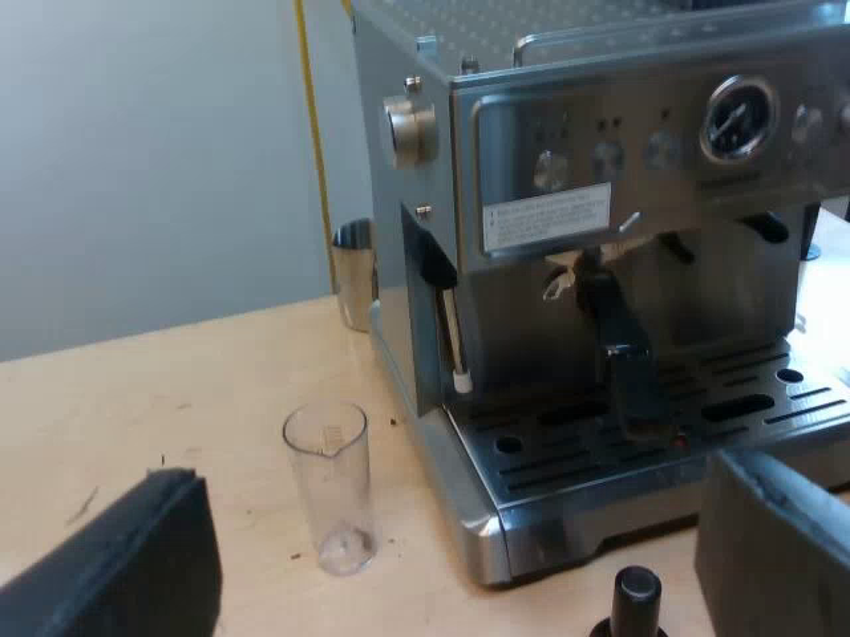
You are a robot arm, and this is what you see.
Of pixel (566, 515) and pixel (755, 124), pixel (755, 124) is higher.
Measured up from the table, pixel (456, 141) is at 29.2 cm.
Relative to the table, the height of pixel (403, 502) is 0.0 cm.
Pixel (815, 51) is 30.6 cm above the table.
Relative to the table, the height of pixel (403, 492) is 0.0 cm.
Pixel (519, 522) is 5.2 cm above the table.
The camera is 42.2 cm above the table.
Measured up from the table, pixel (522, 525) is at 5.1 cm.
